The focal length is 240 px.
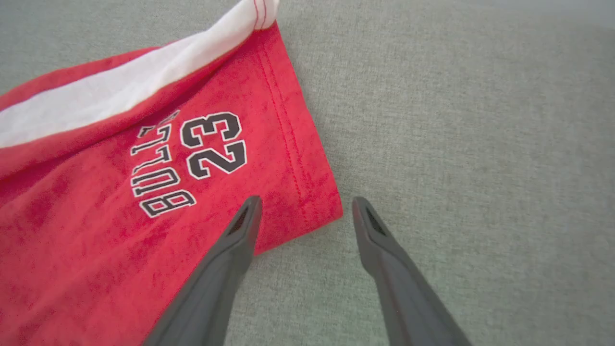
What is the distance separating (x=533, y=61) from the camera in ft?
0.493

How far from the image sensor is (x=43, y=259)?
0.121 m

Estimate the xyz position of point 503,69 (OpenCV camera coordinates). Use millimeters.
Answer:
(127, -79, 150)

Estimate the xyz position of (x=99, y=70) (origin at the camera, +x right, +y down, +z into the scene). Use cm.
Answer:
(-13.9, -8.0, 15.3)

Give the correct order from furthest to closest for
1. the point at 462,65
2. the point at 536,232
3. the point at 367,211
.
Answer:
the point at 462,65 > the point at 536,232 > the point at 367,211

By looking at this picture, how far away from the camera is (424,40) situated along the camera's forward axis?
160 millimetres

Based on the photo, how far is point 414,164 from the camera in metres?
0.139

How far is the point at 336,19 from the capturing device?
0.561 ft

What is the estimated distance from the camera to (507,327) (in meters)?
0.119

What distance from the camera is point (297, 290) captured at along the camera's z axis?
5.04 inches

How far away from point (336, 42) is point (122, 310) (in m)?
0.201

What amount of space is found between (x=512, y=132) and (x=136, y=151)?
0.223 meters

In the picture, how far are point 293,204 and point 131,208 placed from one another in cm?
8.7

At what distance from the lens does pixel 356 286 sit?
5.00 inches

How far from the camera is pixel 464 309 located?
122mm

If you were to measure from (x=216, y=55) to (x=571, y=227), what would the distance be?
0.225 meters

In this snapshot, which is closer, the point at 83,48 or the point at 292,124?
the point at 292,124

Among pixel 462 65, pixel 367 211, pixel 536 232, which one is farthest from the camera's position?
pixel 462 65

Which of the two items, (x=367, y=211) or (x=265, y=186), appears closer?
(x=367, y=211)

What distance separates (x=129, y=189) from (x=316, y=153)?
4.13 inches

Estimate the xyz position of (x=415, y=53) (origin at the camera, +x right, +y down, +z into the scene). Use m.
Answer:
(0.072, -0.092, 0.158)

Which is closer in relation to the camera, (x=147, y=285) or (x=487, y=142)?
(x=147, y=285)

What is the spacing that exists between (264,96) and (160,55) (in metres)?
0.070
